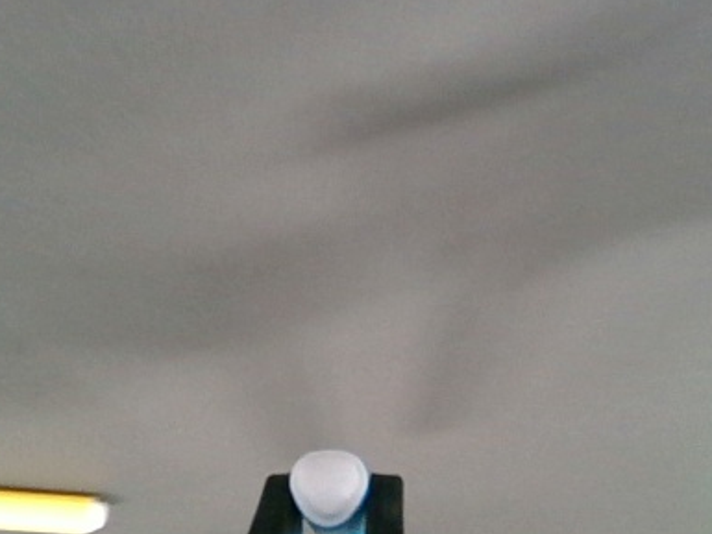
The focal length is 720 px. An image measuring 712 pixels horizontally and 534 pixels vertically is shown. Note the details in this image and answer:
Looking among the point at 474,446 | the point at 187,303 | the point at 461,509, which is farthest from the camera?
the point at 461,509

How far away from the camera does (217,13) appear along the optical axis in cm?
14.1

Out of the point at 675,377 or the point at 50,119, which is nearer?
the point at 50,119

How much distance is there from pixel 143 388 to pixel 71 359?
2.7 centimetres

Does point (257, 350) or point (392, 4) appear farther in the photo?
point (257, 350)

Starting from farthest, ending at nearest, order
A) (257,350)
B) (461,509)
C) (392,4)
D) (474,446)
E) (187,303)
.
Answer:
(461,509) → (474,446) → (257,350) → (187,303) → (392,4)

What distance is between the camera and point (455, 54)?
15.1 cm

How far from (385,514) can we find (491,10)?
103mm

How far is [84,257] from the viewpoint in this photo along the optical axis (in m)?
0.19

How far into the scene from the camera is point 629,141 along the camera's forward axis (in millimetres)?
173

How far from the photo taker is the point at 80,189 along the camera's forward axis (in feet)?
0.57

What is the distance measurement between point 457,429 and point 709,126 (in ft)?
0.51

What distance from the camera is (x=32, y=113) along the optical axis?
15.5cm

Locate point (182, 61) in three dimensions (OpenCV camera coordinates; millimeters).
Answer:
(-36, -42, 148)

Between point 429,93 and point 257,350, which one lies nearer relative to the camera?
point 429,93

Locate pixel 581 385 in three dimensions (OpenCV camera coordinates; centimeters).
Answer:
(8.3, 4.4, 26.1)

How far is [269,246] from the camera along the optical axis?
193 millimetres

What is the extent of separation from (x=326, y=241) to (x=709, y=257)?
0.374 feet

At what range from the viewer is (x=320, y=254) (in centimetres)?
19.6

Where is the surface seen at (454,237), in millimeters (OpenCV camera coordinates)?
(27, -8, 195)

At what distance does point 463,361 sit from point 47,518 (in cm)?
18.9

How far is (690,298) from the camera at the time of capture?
0.738ft

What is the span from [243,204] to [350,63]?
0.158ft
